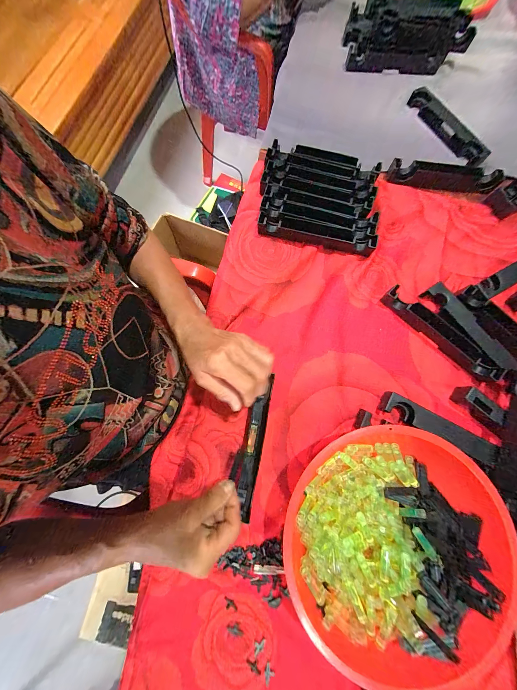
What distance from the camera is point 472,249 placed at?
0.420m

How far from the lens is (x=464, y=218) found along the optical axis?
431 millimetres

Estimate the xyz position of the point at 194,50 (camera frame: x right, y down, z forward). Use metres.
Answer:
(-0.180, -0.834, 0.662)

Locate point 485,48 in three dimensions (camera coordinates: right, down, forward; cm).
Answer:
(50.4, -65.8, 52.4)

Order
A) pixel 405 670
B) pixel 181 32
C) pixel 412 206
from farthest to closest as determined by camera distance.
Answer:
pixel 181 32
pixel 412 206
pixel 405 670

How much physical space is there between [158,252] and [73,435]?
0.247 m

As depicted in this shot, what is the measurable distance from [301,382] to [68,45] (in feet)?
5.977

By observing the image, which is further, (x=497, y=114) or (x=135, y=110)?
(x=135, y=110)

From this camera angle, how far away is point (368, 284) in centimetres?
39.9

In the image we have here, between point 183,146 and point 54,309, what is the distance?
117.4cm

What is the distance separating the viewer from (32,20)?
0.992 meters

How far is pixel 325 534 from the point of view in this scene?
0.968ft

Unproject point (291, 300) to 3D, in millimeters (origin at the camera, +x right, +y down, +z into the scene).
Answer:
(54, -72, 384)

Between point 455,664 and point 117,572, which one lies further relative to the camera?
point 117,572

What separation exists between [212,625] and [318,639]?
145 millimetres

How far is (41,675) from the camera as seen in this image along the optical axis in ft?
2.376

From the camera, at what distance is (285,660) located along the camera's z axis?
0.993 ft

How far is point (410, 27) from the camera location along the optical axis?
51.6cm

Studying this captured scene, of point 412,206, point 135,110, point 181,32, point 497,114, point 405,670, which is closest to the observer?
point 405,670

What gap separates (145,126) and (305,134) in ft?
3.150

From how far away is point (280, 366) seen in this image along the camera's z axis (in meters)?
0.361

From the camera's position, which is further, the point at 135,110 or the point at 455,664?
the point at 135,110

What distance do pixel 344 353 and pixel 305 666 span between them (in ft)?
1.295
